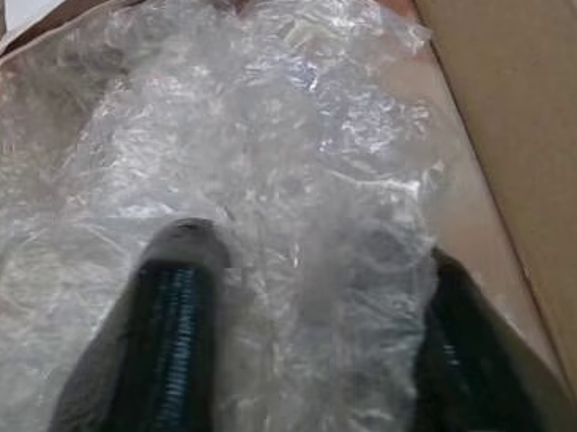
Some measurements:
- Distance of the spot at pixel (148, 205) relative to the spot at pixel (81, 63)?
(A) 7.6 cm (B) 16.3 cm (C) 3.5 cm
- (A)
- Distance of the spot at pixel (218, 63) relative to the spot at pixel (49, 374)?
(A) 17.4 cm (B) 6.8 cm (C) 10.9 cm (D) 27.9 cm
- (B)
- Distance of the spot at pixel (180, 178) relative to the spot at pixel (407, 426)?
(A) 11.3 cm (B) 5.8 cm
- (B)
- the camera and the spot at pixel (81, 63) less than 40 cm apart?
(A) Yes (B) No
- (A)
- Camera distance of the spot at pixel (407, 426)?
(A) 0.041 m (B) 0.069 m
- (B)
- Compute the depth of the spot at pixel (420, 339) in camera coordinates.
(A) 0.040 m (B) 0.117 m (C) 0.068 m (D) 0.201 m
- (C)
